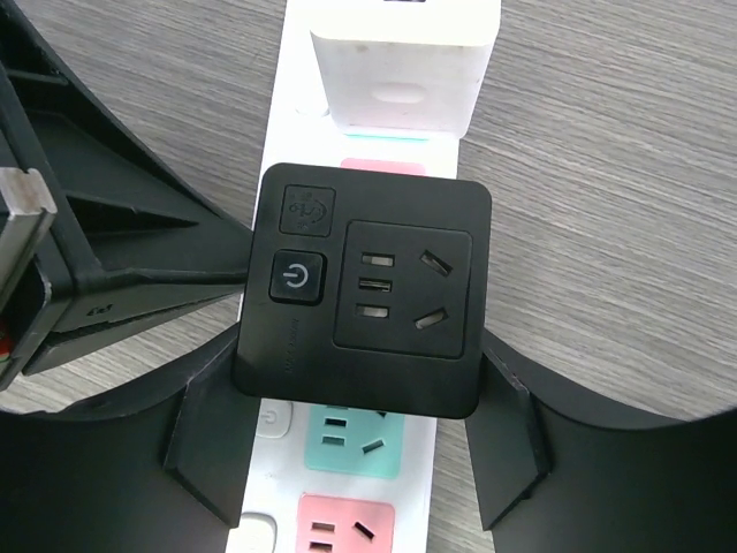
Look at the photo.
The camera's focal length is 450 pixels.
[request] If objects in the photo were listed from top to bottom, which of the white power strip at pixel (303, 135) or the black plug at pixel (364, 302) would come earlier?
[reply] The white power strip.
[request] Starting at the camera, which would the arm touch after the shorter straight move, the white power strip or the black plug?
[reply] The black plug.
[request] Which is safer from a crop that removes the top part of the photo, the black plug or the white power strip?
[reply] The black plug.
[request] If the only one of the black plug and the white power strip left unmoved is the one nearest the lens, is the black plug left unmoved?
[reply] Yes.
